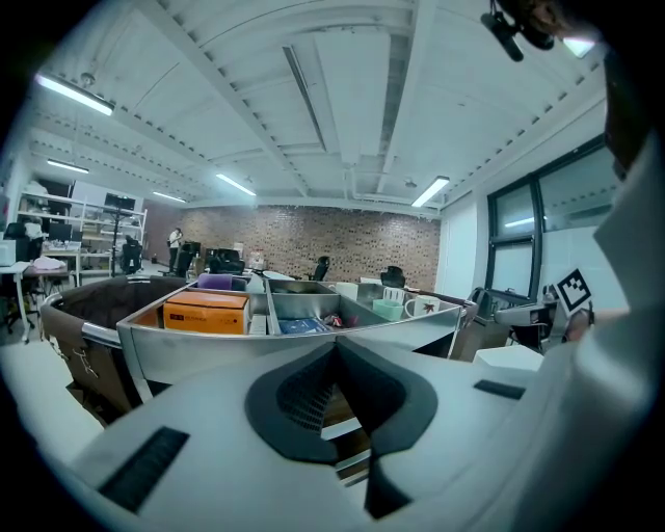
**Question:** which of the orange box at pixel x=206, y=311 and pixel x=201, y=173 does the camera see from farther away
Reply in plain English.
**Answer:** In terms of distance to the camera, between the orange box at pixel x=206, y=311 and pixel x=201, y=173 the larger belongs to pixel x=201, y=173.

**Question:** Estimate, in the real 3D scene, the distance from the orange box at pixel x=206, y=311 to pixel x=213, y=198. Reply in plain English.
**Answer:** The actual distance between the orange box at pixel x=206, y=311 and pixel x=213, y=198 is close to 504.5 cm.

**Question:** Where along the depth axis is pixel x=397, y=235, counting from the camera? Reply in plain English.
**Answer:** The estimated depth of pixel x=397, y=235 from the camera is 342.6 cm.

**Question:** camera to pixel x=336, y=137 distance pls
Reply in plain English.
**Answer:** The distance from the camera to pixel x=336, y=137 is 157.6 cm.

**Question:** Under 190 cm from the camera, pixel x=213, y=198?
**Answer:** No

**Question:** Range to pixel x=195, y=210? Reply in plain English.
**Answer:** From the viewpoint of this photo, pixel x=195, y=210 is 380.6 cm away.

